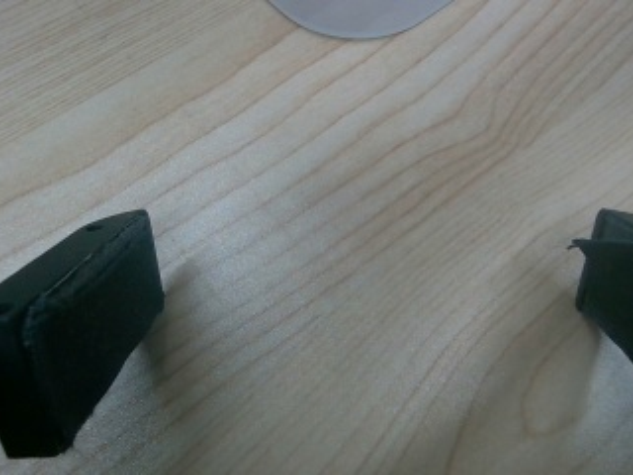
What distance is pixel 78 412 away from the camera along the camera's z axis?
2.53 inches

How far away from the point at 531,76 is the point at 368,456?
11.1 cm

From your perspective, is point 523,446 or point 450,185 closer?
point 523,446

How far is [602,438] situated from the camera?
8.8cm

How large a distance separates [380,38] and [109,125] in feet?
0.267

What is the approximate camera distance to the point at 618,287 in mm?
75

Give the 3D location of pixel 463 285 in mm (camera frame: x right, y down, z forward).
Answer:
(35, 12, 101)

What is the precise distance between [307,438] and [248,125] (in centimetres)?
8.0

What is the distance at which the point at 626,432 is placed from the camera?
0.089m

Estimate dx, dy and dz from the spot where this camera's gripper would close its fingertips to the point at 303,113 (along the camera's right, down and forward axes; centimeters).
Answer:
(-1.9, -3.6, 0.8)

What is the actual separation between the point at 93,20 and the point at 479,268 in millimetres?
134

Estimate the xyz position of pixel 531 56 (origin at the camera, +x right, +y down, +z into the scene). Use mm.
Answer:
(64, -54, 124)

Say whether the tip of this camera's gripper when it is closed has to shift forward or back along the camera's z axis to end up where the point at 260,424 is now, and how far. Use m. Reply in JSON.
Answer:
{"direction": "back", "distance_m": 0.019}

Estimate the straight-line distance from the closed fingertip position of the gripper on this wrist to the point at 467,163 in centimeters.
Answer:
3.3

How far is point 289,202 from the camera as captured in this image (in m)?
0.110

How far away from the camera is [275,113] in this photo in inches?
4.70

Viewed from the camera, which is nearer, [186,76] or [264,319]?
[264,319]

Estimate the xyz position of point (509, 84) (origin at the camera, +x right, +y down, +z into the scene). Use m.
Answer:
(0.056, -0.044, 0.121)

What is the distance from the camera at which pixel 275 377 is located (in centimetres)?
9.5

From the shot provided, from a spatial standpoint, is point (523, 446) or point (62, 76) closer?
point (523, 446)

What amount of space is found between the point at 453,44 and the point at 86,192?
111 millimetres

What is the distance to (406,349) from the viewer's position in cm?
9.6

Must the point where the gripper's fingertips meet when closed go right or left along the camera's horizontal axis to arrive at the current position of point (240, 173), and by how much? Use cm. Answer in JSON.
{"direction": "left", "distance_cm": 3.5}

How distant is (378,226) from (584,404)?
0.061 m

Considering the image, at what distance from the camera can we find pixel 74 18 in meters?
0.134
